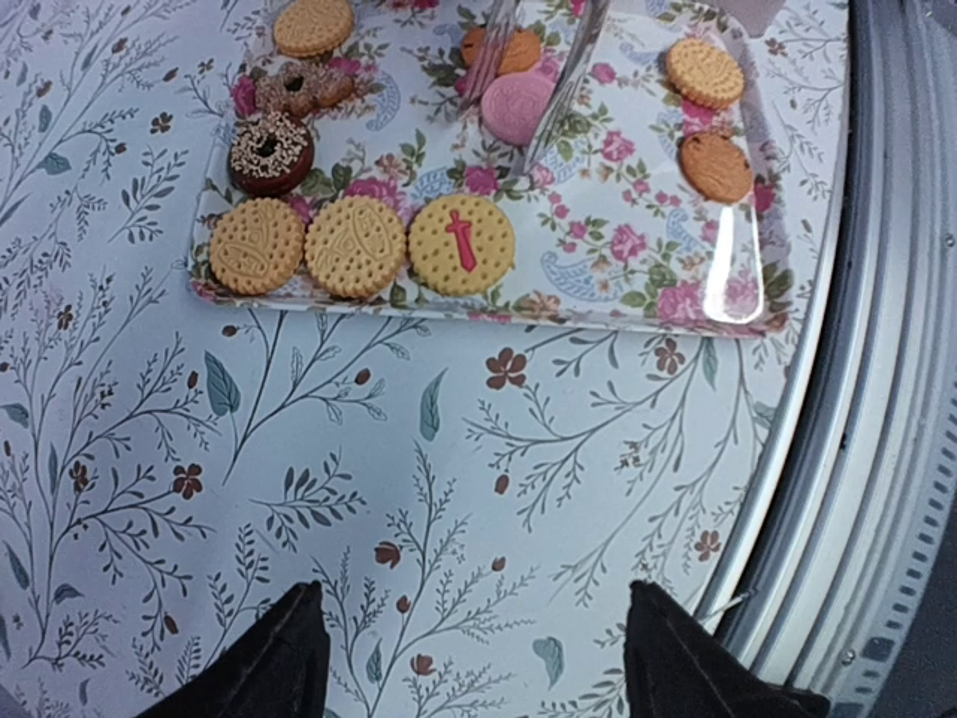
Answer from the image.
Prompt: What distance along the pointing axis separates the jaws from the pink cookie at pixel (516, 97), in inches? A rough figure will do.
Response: Around 8 inches

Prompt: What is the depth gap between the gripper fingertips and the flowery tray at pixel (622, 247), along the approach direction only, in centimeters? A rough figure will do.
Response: Around 17 centimeters

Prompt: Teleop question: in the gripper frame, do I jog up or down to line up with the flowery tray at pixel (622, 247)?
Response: Up

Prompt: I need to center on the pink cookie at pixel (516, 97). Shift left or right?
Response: Right

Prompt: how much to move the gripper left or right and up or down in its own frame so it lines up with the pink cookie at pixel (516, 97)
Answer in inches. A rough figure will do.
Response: Right: 1 inch, then up: 4 inches

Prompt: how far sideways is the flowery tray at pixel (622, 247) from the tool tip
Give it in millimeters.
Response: Right: 69 millimeters

